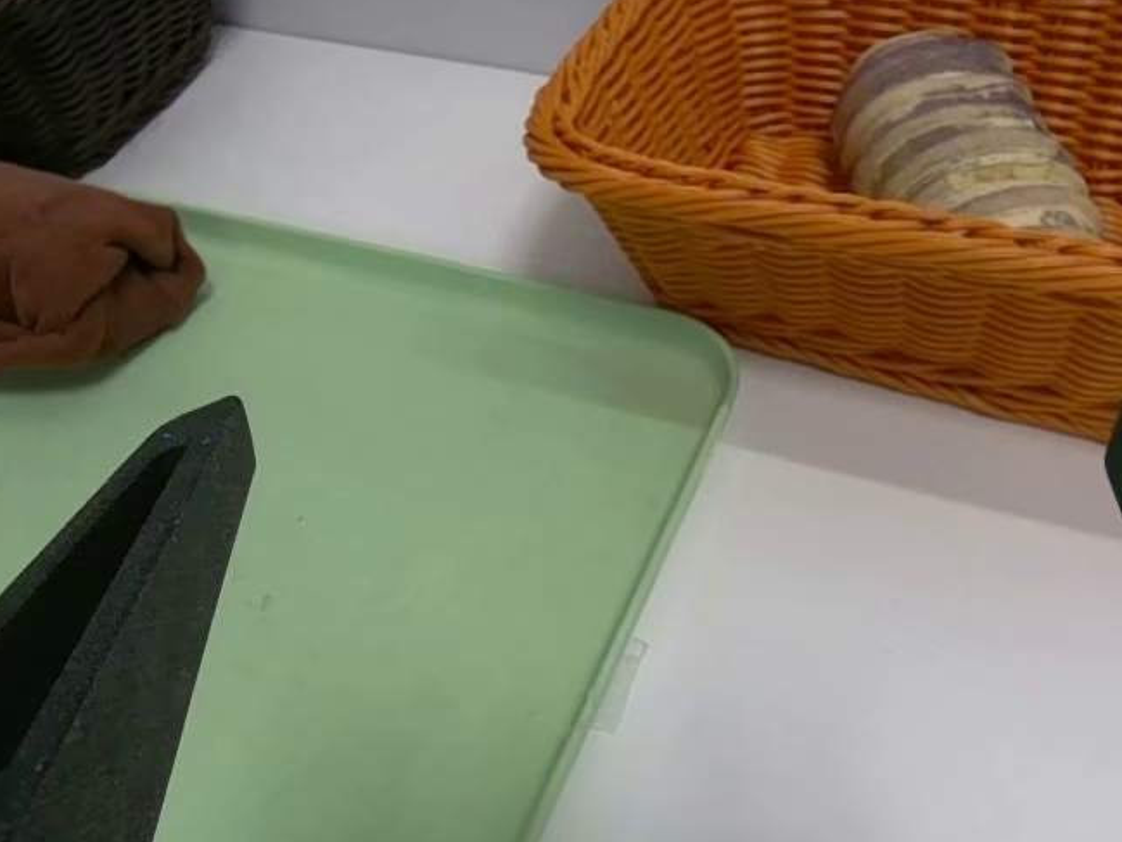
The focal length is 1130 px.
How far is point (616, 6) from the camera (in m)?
0.401
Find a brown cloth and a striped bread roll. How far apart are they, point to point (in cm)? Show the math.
Brown cloth: pixel (12, 268), depth ~ 36.6 cm
Striped bread roll: pixel (943, 139), depth ~ 38.6 cm
Difference in the image plane ~ 31.5 cm
Depth difference = 38.6 - 36.6 = 2.0 cm
Distance = sqrt(difference in the image plane**2 + depth difference**2) = sqrt(31.5**2 + 2.0**2) = 31.6 cm
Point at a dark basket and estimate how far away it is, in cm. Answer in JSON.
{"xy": [21, 70], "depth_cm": 44.2}
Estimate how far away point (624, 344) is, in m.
0.405
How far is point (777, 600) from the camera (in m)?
0.333
